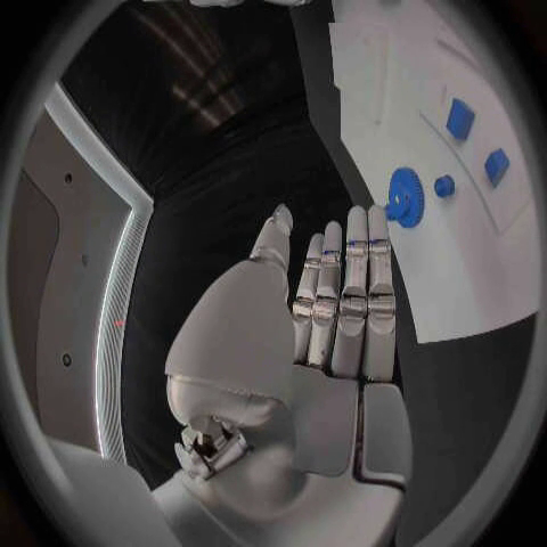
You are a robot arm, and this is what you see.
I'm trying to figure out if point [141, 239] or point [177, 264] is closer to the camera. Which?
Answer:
Point [177, 264]
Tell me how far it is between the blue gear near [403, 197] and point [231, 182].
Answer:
About 42 inches
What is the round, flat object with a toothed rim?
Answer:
It is a blue gear.
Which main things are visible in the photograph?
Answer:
A robotic hand, blue parts, a white sheet, a dark surface and a light strip.
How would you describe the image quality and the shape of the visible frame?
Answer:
The image is somewhat soft, with fisheye distortion and dark, rounded edges.
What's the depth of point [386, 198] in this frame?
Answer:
About 8 inches
